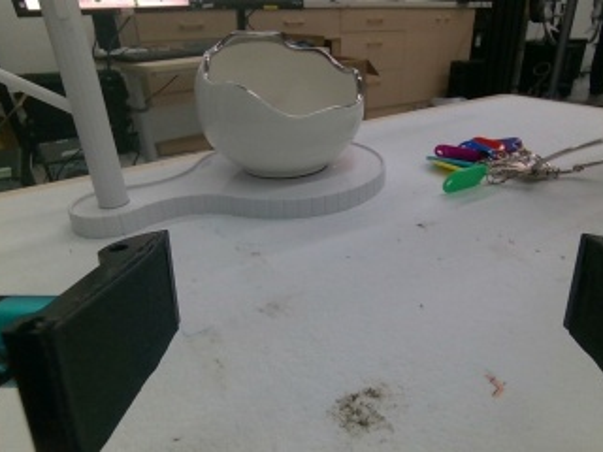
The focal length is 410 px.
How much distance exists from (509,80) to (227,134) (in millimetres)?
3240

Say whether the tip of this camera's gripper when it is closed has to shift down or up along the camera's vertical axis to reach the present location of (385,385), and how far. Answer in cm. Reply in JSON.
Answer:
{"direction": "down", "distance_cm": 5.7}

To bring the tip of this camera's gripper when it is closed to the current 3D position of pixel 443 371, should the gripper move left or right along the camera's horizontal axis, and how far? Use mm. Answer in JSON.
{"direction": "right", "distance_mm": 42}

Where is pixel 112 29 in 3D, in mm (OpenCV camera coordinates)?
(-690, -722, 1541)

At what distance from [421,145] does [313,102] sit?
0.459 ft

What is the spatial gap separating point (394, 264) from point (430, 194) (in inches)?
4.32

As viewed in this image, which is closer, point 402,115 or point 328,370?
point 328,370

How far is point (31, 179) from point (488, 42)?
9.774 ft

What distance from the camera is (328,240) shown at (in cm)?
27.1

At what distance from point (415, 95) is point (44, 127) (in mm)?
2590

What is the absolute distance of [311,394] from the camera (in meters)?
0.16

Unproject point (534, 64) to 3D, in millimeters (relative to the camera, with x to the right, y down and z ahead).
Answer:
(1966, -1362, 3300)

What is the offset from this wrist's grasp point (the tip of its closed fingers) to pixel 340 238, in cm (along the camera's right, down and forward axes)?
(0.9, 0.1, 15.9)

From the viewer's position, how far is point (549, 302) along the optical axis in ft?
0.66

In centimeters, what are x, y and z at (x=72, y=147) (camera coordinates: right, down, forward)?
(-85.0, -29.2, 158.2)

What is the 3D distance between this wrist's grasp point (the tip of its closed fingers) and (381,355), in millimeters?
84

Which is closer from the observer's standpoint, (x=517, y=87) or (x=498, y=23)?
(x=498, y=23)

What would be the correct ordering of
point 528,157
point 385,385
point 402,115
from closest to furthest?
1. point 385,385
2. point 528,157
3. point 402,115

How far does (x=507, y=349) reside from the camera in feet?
0.58

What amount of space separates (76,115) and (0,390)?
0.17m

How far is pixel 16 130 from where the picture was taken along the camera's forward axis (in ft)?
7.60

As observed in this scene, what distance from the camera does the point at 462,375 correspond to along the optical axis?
16.5 centimetres

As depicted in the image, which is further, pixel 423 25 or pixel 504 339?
pixel 423 25

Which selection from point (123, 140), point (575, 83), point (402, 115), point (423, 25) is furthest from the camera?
point (575, 83)

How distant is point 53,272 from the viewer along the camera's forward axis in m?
0.25

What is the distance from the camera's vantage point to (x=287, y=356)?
0.594ft

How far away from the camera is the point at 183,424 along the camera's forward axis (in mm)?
155
